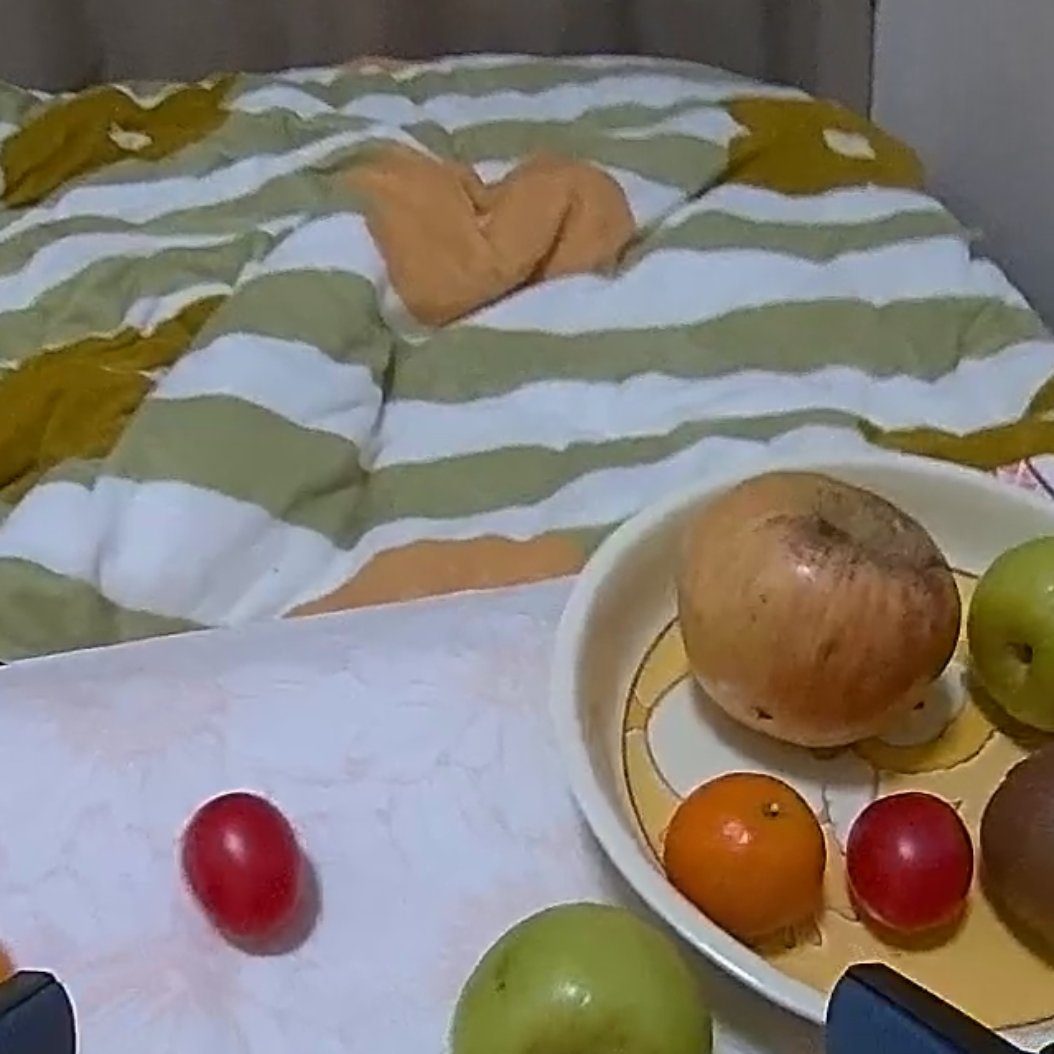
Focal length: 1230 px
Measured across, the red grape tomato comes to 0.027 metres.
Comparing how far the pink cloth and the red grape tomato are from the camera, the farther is the pink cloth.
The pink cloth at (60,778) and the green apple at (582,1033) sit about 0.170 metres from each other.
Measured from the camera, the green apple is 0.229 metres away.
